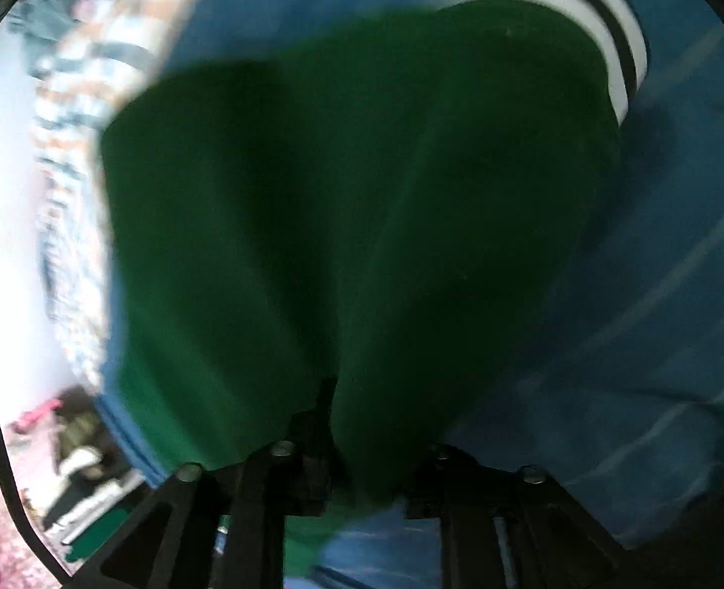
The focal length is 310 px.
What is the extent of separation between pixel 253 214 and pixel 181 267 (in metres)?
0.049

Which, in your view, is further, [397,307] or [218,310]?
[218,310]

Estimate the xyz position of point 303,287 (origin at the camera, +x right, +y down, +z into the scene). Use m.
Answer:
(-0.021, -0.003, 0.108)

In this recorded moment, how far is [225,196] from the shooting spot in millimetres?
106

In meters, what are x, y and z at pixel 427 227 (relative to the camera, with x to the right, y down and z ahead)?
(0.017, -0.017, 0.076)

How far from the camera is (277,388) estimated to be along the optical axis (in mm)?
120

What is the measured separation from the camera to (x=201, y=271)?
12.0cm

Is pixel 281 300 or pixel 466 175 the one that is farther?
pixel 281 300

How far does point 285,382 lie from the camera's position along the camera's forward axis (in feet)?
0.386

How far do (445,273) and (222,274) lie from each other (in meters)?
0.088

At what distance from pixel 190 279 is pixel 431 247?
108 millimetres

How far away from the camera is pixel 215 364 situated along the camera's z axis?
0.129 metres

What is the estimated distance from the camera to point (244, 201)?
10.7 cm

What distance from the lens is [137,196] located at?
0.416ft

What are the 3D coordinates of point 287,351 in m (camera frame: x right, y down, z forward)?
(-0.029, 0.022, 0.114)

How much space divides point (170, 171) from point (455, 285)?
13.5cm

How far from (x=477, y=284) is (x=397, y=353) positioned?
0.029 meters

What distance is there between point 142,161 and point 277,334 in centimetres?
12.5

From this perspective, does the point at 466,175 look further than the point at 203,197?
No

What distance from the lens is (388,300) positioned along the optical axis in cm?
8.2

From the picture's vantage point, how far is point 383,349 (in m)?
0.083
